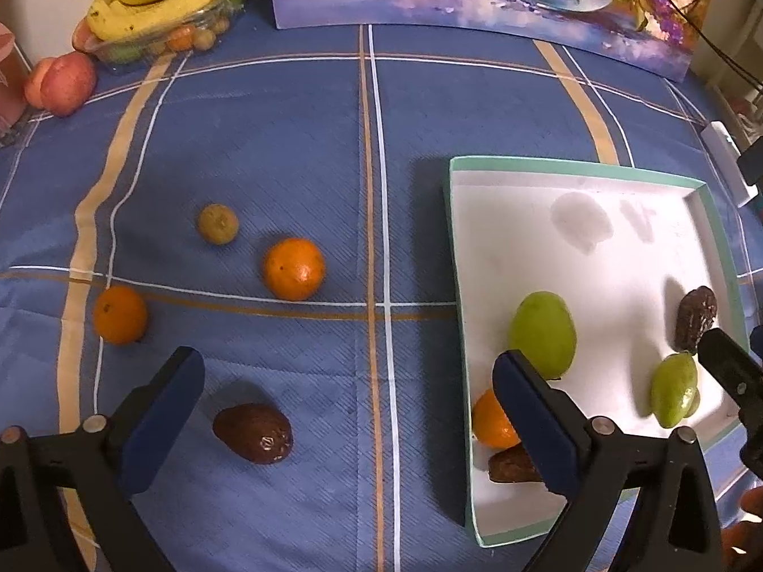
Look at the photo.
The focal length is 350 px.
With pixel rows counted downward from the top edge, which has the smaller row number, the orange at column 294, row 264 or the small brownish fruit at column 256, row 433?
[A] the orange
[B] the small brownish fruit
A
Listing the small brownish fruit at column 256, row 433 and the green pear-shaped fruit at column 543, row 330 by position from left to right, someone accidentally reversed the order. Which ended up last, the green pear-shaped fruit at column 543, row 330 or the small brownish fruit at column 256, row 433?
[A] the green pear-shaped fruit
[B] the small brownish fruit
B
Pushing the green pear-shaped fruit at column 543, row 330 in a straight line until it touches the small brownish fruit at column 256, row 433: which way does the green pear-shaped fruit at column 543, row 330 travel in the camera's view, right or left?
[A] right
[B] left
B
